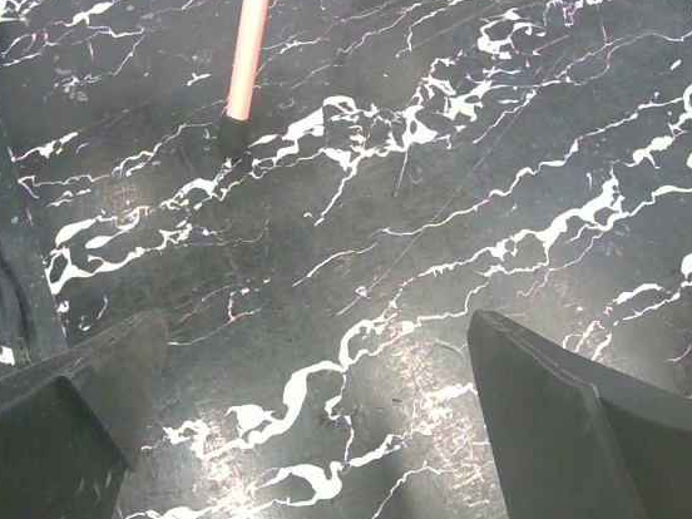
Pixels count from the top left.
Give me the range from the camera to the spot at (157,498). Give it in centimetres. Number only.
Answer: 27.3
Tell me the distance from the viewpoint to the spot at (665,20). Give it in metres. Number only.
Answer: 0.365
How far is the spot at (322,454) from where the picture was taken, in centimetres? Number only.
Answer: 27.9
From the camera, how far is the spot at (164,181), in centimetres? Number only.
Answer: 33.3
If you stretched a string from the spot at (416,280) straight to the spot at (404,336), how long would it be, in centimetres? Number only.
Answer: 3.3
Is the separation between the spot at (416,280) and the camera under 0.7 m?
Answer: yes
